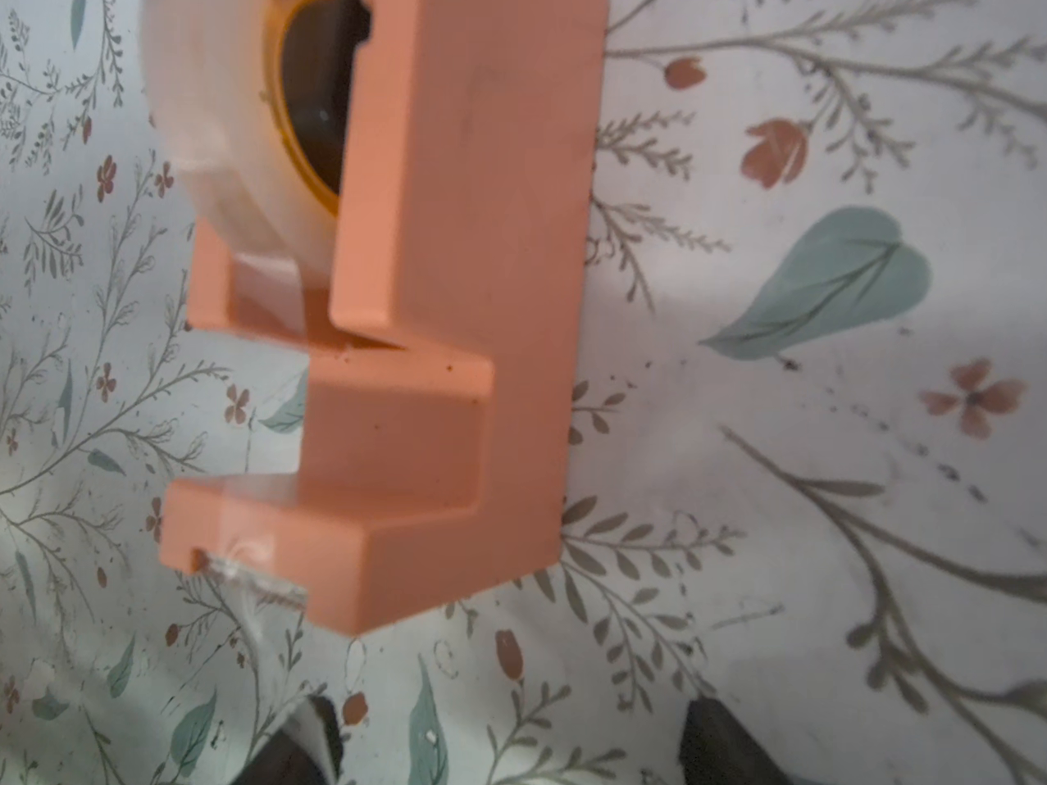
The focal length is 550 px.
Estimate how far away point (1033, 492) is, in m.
0.08
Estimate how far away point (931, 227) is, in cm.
8.6
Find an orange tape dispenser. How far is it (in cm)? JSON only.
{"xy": [373, 83], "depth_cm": 6.9}
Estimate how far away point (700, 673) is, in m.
0.10
